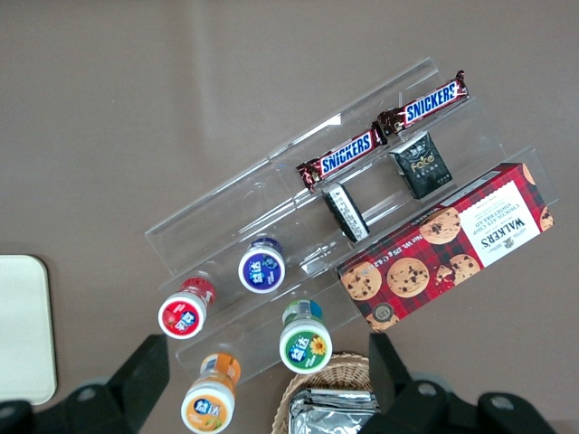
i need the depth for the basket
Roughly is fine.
In camera coordinates, the basket has a depth of 25 inches.
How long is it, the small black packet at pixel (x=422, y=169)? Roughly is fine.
In the real world, the longest dimension of the small black packet at pixel (x=422, y=169) is about 3 inches.
